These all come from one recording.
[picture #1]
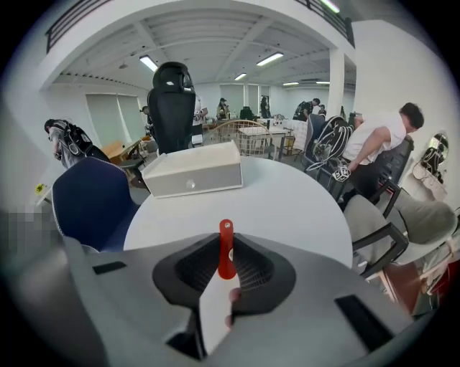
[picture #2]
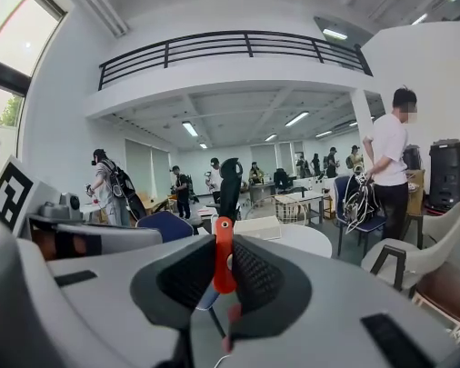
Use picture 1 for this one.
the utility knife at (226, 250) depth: 9.7 centimetres
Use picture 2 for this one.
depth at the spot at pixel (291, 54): 182.1 centimetres
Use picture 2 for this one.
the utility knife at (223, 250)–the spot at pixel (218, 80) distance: 223.8 centimetres
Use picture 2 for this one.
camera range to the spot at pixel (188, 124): 301.6 centimetres
